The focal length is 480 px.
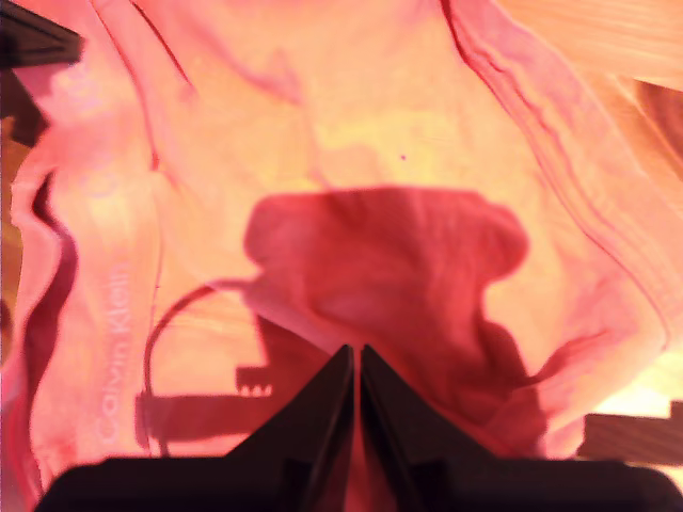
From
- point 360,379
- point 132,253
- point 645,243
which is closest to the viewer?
point 360,379

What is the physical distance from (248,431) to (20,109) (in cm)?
16.6

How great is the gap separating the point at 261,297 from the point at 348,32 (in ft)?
0.34

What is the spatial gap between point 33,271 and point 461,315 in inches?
6.62

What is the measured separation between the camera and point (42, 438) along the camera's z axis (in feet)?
0.59

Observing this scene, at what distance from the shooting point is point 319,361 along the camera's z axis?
165 millimetres

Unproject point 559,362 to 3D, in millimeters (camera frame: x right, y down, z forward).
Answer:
(65, 33, 149)

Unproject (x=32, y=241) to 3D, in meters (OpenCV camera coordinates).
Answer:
(-0.128, -0.006, 0.199)

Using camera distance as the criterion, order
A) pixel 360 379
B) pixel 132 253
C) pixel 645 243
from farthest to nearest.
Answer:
pixel 132 253 → pixel 645 243 → pixel 360 379

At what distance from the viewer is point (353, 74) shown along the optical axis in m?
0.18

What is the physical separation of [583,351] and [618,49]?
0.10 meters

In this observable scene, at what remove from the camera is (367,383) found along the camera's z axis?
106 millimetres

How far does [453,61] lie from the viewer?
17.3 cm

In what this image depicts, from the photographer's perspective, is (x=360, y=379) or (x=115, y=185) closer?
(x=360, y=379)

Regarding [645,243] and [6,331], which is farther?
[6,331]

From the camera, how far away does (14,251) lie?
0.662 feet

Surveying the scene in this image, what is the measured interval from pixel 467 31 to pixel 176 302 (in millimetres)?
143

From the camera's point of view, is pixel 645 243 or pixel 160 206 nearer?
pixel 645 243

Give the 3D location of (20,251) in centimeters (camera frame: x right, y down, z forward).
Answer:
(-13.4, -0.2, 20.0)

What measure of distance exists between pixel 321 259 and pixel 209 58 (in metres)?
0.10

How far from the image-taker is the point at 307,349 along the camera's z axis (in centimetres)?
16.6

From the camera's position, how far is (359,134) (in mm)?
178

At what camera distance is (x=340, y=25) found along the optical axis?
18.4 centimetres
